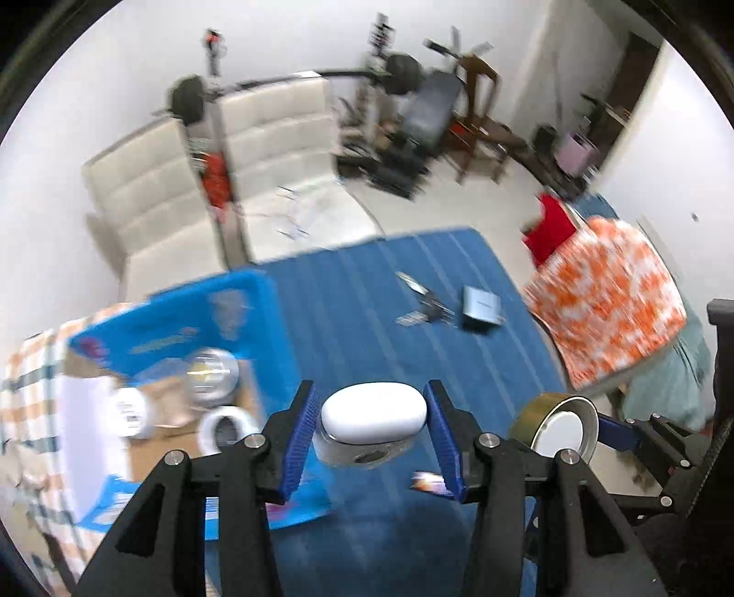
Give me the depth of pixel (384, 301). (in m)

Approximately 0.423 meters.

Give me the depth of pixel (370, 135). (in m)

Approximately 1.746 meters.

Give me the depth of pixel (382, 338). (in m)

Approximately 0.394 meters.

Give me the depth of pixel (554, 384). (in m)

Approximately 0.382 meters.

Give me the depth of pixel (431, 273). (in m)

Approximately 0.456 meters.

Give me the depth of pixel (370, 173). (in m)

Approximately 1.655 meters.

